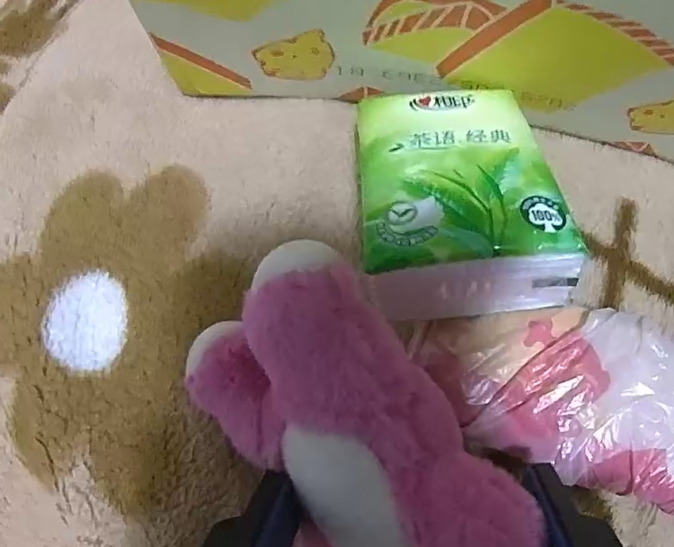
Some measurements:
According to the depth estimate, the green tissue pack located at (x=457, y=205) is 0.115 m from the camera.
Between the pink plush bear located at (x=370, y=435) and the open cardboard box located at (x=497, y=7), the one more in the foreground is the pink plush bear.
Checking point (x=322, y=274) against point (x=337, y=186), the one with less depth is point (x=322, y=274).
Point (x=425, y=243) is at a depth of 0.111 m.
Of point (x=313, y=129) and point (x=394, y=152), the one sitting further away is point (x=313, y=129).
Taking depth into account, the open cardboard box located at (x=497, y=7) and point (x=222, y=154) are 0.104 m apart.
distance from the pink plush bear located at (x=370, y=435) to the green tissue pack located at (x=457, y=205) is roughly 0.058 m
